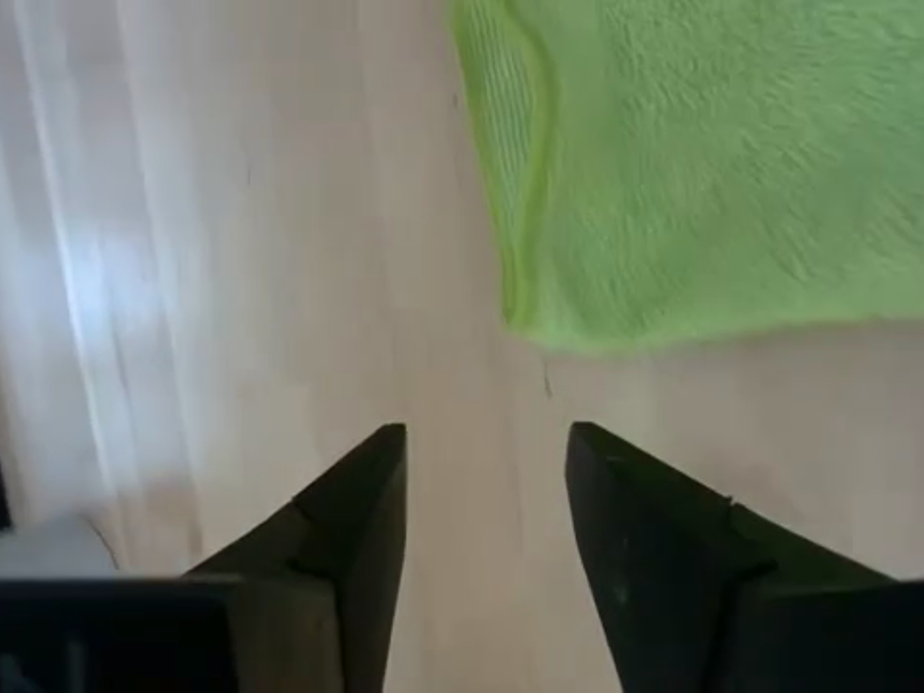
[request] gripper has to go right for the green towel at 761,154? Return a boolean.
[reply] True
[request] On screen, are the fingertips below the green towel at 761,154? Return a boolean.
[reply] True
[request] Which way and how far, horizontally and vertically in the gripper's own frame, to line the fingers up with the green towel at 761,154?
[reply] Right: 7.4 centimetres, up: 4.9 centimetres
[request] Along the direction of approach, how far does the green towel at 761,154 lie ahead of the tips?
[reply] ~6.8 centimetres
